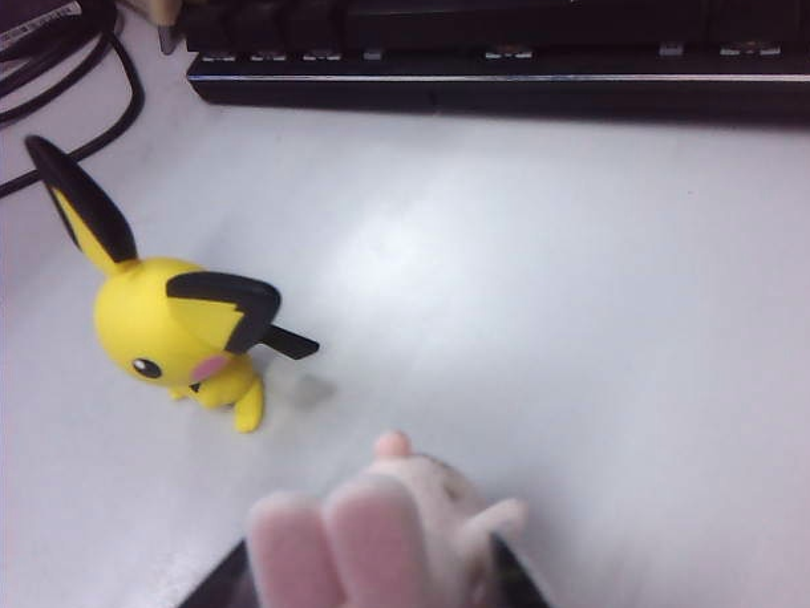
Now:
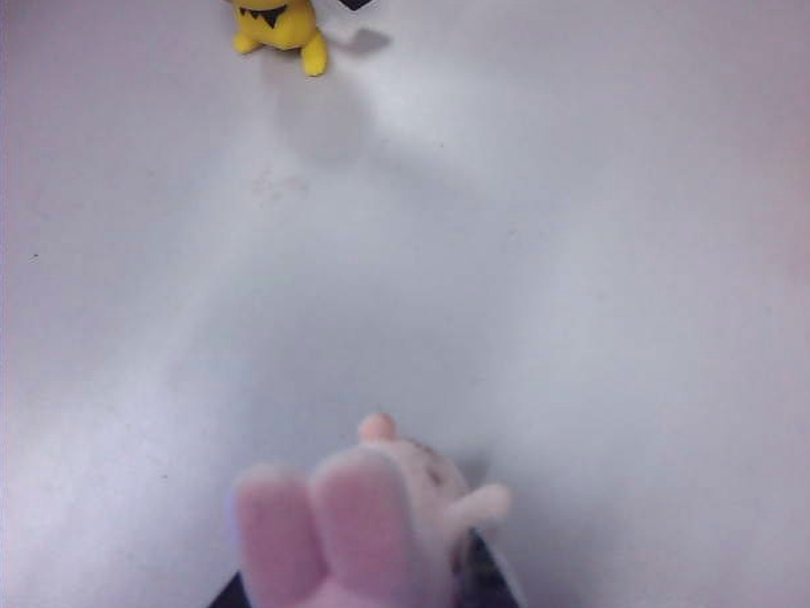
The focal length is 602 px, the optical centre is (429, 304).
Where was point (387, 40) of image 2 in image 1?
[332, 389]
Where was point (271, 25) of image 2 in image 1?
[195, 390]
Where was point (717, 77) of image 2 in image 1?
[714, 464]
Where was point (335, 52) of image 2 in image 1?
[274, 401]
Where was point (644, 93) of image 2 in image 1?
[624, 481]
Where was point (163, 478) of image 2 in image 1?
out of view
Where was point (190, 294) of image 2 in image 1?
out of view
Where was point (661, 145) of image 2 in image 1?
[649, 561]
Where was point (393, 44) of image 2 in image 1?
[339, 395]
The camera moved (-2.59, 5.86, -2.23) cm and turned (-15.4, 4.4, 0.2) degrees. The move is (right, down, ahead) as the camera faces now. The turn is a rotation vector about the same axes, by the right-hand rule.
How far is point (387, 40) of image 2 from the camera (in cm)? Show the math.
Same point in image 1: (332, 389)
Lens distortion: small
Corrected for the turn = (332, 389) rotated by (15.4, -4.4, -0.2) degrees = (284, 227)
Disparity in y = 227 - 40 = 187 px
Pixels from centre = 227 - 304 = -77 px
Depth = (focal length × move down - pixels from centre × move ahead) / disparity = (602 × 5.86 - (-77) × (-2.23)) / 187 = (3527.72 - 171.71) / 187 = 3356.01 / 187 = 17.9 cm
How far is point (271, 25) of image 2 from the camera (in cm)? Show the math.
Same point in image 1: (195, 390)
Lens distortion: small
Corrected for the turn = (195, 390) rotated by (15.4, -4.4, -0.2) degrees = (140, 228)
Disparity in y = 228 - 25 = 203 px
Pixels from centre = 228 - 304 = -76 px
Depth = (focal length × move down - pixels from centre × move ahead) / disparity = (602 × 5.86 - (-76) × (-2.23)) / 203 = (3527.72 - 169.48) / 203 = 3358.24 / 203 = 16.5 cm
